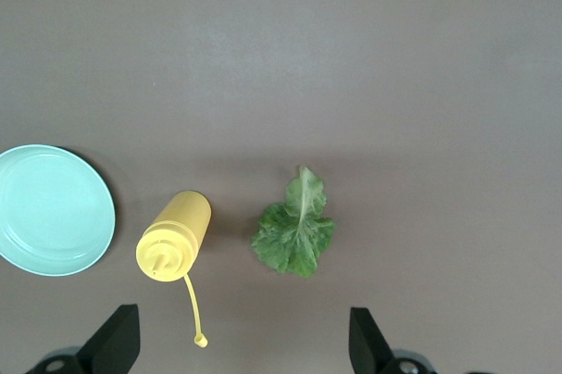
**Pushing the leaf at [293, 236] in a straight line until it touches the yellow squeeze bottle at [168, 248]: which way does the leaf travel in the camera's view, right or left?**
left

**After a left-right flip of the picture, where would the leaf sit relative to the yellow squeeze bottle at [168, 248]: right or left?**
left

